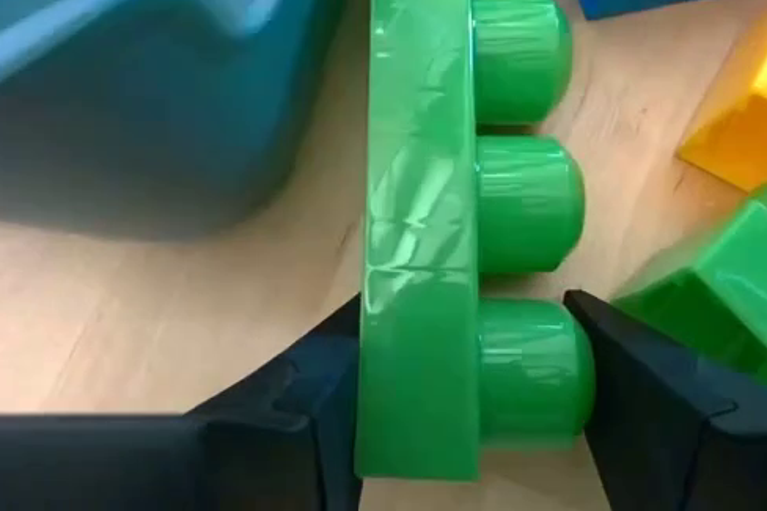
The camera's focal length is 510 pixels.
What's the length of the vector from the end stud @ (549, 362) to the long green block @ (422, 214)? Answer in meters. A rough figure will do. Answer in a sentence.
The distance separating the end stud @ (549, 362) and the long green block @ (422, 214) is roughly 0.03 m.

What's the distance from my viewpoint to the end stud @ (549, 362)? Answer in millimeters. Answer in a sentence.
The camera sees the end stud @ (549, 362) at a depth of 79 mm.

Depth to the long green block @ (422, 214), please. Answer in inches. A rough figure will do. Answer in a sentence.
From where the picture was taken, the long green block @ (422, 214) is about 3 in away.

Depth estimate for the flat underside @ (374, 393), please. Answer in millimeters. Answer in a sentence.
From the lens, the flat underside @ (374, 393) is about 76 mm away.

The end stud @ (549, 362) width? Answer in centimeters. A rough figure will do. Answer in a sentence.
The physical width of the end stud @ (549, 362) comes out to 2 cm.

